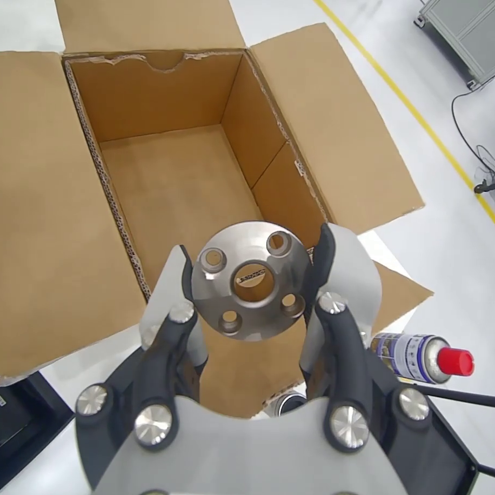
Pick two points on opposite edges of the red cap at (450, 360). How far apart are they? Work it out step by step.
Actual size ≈ 4.4 cm
Edges: (437, 359), (474, 363)
Apparent size = √((474 - 437)² + (363 - 359)²) = 37 px
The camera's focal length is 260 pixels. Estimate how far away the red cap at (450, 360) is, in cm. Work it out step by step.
Depth = focal length × actual size / apparent size = 260 × 4.4 / 37 = 30.9 cm
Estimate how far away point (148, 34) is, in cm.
30.3
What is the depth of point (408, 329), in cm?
134.0
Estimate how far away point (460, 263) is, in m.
1.671
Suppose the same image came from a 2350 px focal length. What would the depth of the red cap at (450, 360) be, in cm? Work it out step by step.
Depth = focal length × actual size / apparent size = 2350 × 4.4 / 37 = 279.5 cm
